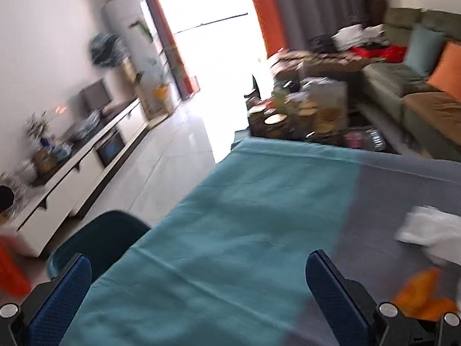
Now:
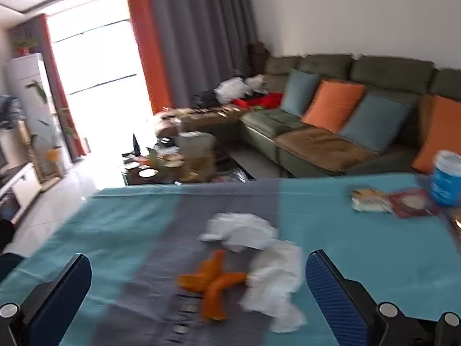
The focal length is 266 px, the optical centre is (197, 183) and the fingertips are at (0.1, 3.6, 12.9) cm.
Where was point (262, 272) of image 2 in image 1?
out of view
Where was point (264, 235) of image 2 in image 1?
out of view
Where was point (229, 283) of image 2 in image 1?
[439, 315]
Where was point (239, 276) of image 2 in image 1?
[448, 306]
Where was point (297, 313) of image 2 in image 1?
out of view
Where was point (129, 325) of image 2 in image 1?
out of view
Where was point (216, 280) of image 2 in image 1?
[426, 309]
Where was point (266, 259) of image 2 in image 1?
out of view
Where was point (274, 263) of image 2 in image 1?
out of view
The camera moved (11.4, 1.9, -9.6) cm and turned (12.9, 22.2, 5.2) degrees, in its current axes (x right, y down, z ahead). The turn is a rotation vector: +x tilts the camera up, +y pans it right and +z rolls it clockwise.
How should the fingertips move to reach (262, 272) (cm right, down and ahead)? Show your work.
Match in image 1: out of view, so can't triangulate
Estimated depth ~ 23.7 cm
Right of the camera ~ 6.2 cm
Down from the camera ~ 8.4 cm
Offset = (right, down, depth) - fingertips = (6.2, 8.4, 23.7) - (0.1, 3.6, 12.9) = (6.1, 4.8, 10.8) cm
Between the fingers? no
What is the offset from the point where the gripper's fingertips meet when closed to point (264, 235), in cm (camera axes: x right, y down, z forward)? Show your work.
Match in image 1: out of view, so can't triangulate
Estimated depth ~ 29.3 cm
Right of the camera ~ 7.7 cm
Down from the camera ~ 5.9 cm
Offset = (right, down, depth) - fingertips = (7.7, 5.9, 29.3) - (0.1, 3.6, 12.9) = (7.6, 2.3, 16.4) cm
Between the fingers? no
